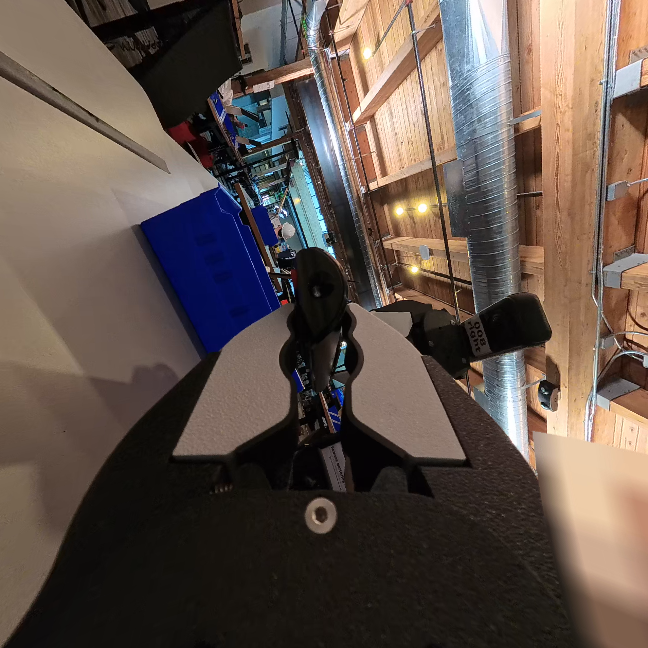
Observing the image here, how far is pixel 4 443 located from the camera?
11.6 cm

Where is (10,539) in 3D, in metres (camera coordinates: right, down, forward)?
(-0.122, 0.084, 0.107)

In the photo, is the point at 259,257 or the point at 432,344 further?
the point at 259,257

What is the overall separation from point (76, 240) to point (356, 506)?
263 millimetres

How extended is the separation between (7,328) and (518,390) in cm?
377.4

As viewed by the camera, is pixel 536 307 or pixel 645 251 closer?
pixel 536 307

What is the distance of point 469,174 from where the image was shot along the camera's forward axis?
2.343 m

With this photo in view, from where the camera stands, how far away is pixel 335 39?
15.686ft

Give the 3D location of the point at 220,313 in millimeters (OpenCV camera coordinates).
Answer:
(-131, -14, 347)

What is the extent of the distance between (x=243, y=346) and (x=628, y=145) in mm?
3047

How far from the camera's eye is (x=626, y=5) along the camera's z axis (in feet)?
5.311

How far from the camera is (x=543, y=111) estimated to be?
190.4 cm

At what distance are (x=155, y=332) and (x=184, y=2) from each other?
3.286 metres

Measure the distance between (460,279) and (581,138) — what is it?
281.7cm

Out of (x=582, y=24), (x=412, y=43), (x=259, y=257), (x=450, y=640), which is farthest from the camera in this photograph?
(x=412, y=43)

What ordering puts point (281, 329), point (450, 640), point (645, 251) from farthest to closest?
point (645, 251) > point (281, 329) > point (450, 640)

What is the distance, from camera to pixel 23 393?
13.0 cm

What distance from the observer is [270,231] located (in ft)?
6.546

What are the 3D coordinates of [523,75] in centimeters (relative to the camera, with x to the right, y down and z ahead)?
(181.7, -226.6, 249.0)

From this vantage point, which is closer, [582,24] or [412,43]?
[582,24]

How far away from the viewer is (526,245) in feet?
10.185

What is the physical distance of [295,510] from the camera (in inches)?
1.97

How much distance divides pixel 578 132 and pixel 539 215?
3.911 ft
